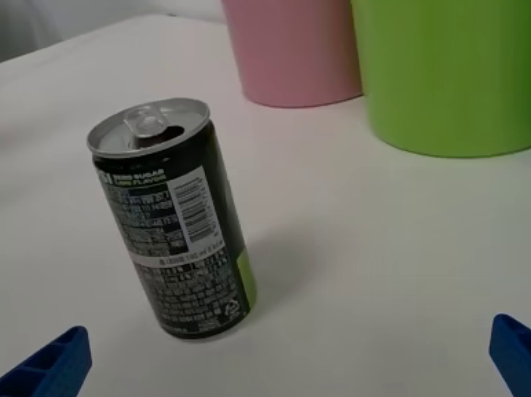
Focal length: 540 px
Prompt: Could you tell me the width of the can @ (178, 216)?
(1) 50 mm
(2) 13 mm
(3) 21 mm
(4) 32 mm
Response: 1

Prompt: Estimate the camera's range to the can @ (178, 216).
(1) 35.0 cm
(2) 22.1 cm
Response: 2

